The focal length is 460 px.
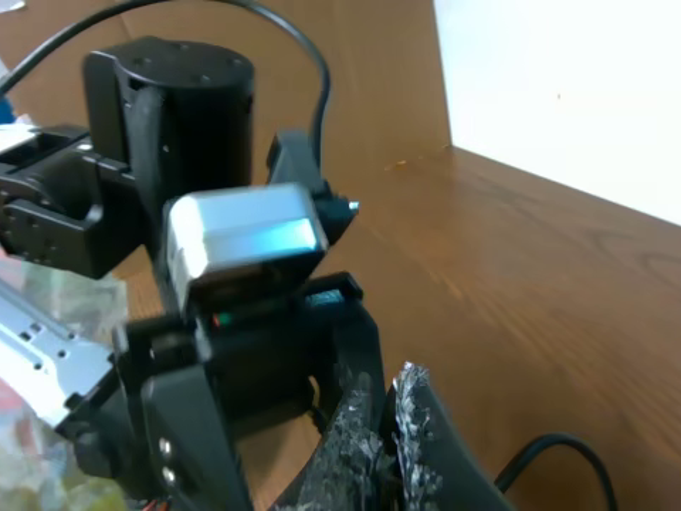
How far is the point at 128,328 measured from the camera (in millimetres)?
173

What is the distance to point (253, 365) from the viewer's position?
0.18 metres

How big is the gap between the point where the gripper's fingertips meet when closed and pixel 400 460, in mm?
33

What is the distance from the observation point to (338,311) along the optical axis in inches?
7.72

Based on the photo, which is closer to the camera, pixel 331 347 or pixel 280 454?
pixel 331 347

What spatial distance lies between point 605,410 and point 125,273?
89.1 cm

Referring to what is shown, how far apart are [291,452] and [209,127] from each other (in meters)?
0.41

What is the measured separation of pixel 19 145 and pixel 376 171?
87.7 cm

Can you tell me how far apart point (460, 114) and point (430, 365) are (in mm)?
706

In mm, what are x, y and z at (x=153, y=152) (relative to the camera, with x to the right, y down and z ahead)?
(-78, -43, 201)

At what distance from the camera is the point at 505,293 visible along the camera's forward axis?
0.62m

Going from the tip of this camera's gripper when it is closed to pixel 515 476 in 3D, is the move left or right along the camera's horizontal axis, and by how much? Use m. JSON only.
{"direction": "right", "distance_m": 0.145}

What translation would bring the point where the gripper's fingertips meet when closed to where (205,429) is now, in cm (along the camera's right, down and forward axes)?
(-5.1, 2.1, 5.7)

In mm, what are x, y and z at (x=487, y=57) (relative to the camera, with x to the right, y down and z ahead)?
(296, -399, 899)

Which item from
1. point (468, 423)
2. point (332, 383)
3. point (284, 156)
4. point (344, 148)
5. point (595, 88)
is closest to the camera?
point (284, 156)

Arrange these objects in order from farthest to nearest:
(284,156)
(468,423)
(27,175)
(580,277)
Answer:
(580,277), (468,423), (27,175), (284,156)

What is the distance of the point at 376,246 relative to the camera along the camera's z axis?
0.82m

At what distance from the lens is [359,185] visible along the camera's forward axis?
106.5 cm

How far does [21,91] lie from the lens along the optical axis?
2.633ft

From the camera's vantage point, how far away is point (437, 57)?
103.6cm

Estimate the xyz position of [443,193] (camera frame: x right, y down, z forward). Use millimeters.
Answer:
(210, -125, 920)

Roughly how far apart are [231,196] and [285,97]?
88.1 centimetres

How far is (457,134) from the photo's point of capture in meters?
1.10

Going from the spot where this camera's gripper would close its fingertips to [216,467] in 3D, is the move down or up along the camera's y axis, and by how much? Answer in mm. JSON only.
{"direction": "down", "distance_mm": 31}

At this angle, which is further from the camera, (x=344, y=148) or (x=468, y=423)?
(x=344, y=148)

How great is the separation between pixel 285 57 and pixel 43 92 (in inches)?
16.70

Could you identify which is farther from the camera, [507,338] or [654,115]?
[654,115]
